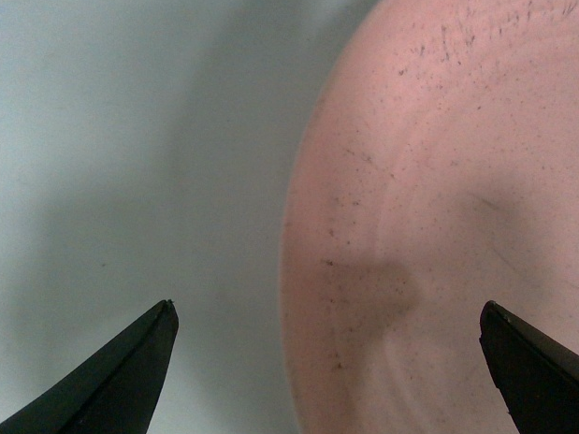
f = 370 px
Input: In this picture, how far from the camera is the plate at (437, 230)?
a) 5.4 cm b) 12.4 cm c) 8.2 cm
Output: b
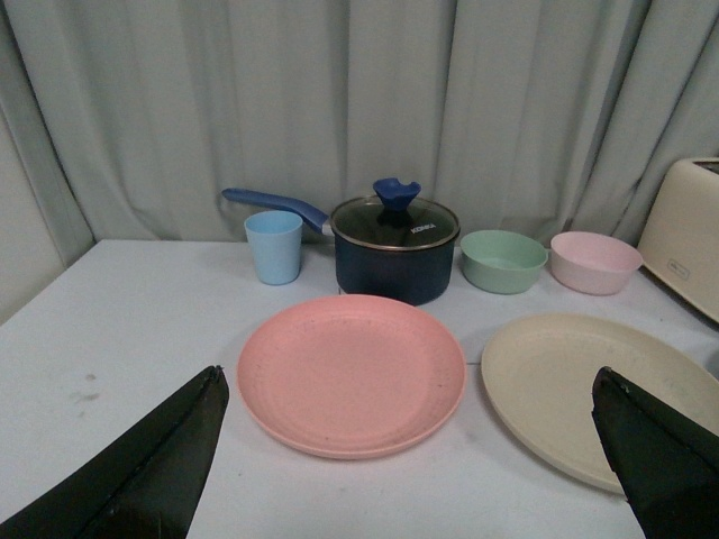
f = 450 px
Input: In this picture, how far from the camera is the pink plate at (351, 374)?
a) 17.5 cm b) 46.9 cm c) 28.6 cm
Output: b
